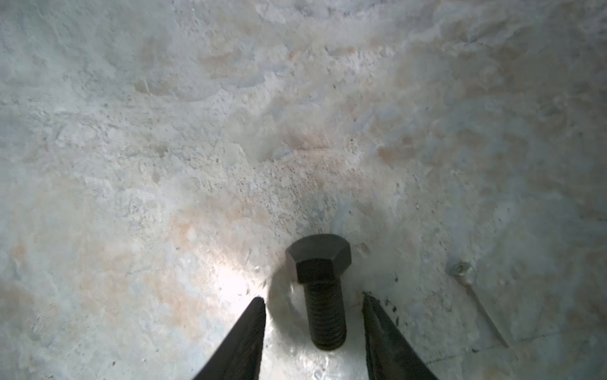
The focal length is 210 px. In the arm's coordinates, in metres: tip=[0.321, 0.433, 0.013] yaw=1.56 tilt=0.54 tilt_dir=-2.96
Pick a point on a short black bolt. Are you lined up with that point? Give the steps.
Short black bolt: at (323, 290)
Spot straight below the gripper: (308, 309)
Error right in the image ~ 0.007 m
Error up in the image ~ 0.012 m
Image right, in the arm's axes = (cos(yaw), sin(yaw)) = (cos(1.56), sin(1.56)) = (0.011, 1.000)
Image up, in the arm's axes = (-sin(yaw), cos(yaw)) = (-1.000, 0.011)
Move = error right * image right + error up * image up = 0.007 * (0.011, 1.000) + 0.012 * (-1.000, 0.011) = (-0.012, 0.007) m
New position = tip + move = (0.321, 0.433) + (-0.012, 0.007) = (0.309, 0.440) m
Distance to move = sqrt((-0.012)**2 + 0.007**2) = 0.014 m
Lined up (within 0.02 m)? 0.014 < 0.02, so yes
